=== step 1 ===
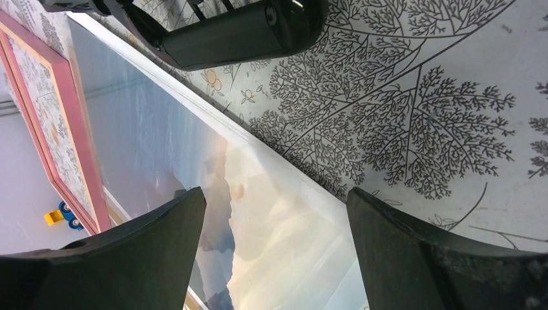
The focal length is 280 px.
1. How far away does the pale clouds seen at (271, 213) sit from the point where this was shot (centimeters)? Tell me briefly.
Roughly 20.2 centimetres.
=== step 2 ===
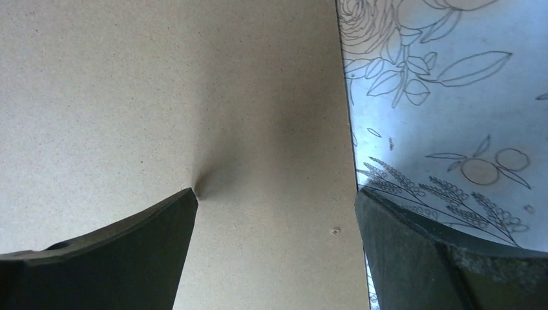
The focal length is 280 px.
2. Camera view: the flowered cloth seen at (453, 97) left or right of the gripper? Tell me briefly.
Right, that's it.
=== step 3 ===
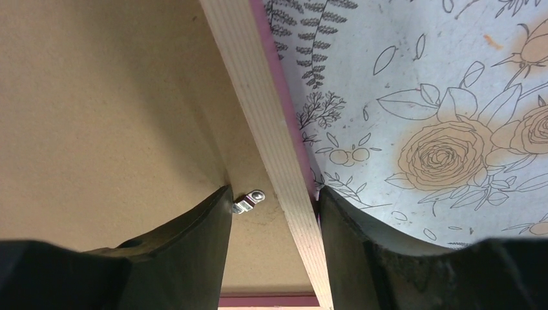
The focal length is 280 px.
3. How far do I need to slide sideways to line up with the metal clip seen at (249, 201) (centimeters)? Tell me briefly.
About 1.5 centimetres left, I think.
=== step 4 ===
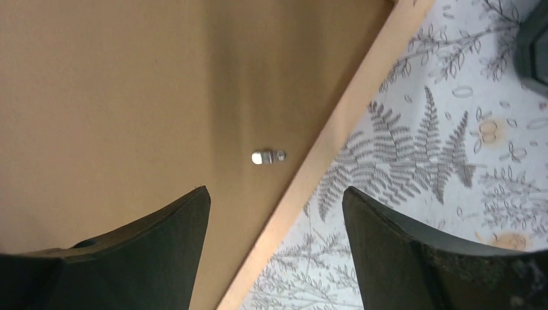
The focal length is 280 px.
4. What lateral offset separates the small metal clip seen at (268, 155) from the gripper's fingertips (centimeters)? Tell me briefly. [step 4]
Close to 0.5 centimetres left.
